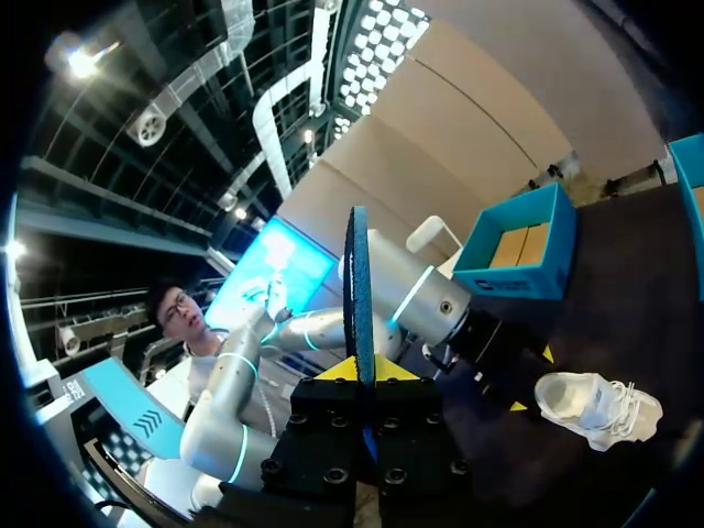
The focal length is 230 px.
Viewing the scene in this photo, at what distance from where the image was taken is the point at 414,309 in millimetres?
294

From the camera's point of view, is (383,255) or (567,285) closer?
(383,255)

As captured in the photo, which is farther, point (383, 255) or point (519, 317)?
point (519, 317)

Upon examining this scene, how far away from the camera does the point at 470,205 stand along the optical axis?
2.285m

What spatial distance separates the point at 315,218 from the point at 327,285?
60.8 cm

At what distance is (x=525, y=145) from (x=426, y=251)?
59.27 inches

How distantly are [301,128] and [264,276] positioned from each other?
531.0cm

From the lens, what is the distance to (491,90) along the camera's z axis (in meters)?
1.348

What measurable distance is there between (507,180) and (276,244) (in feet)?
7.745

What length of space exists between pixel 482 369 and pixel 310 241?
1.756m

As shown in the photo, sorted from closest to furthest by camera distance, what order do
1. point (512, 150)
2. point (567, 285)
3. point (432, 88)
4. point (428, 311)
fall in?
point (428, 311)
point (567, 285)
point (432, 88)
point (512, 150)

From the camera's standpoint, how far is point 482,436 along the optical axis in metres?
0.392

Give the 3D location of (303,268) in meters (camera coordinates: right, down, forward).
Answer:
(-0.513, -0.011, 1.787)

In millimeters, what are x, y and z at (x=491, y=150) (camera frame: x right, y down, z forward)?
(1221, -1192, 1841)

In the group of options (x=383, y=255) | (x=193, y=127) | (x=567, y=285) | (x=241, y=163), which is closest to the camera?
(x=383, y=255)

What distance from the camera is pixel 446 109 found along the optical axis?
1711mm

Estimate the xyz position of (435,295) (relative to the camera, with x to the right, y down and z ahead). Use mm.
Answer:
(87, 32, 291)

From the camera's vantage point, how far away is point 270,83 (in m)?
3.002

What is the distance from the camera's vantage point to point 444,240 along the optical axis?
7.180 ft

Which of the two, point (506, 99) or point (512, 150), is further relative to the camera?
point (512, 150)

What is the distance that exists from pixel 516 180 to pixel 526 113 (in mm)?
789

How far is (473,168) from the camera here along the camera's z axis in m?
2.105

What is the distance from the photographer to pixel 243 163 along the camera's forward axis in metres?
4.649
